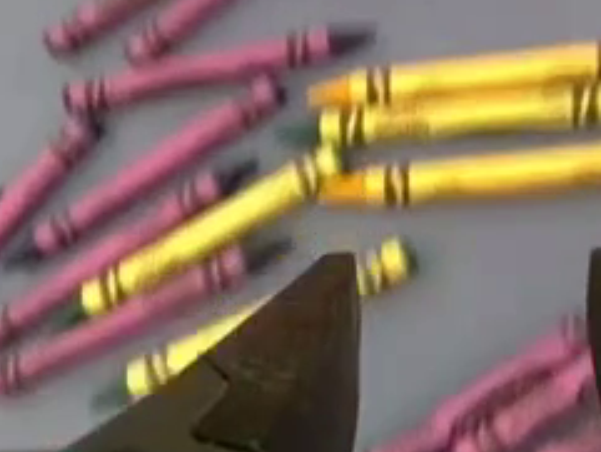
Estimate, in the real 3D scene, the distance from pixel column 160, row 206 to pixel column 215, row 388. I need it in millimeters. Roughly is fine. 165 mm
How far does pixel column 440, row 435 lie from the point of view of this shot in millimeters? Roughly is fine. 193 mm
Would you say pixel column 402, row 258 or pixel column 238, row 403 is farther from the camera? Pixel column 402, row 258
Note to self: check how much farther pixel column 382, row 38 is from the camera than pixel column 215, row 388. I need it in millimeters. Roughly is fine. 154 mm
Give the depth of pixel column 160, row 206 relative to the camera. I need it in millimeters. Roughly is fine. 232 mm
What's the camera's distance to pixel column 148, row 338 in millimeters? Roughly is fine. 225 mm
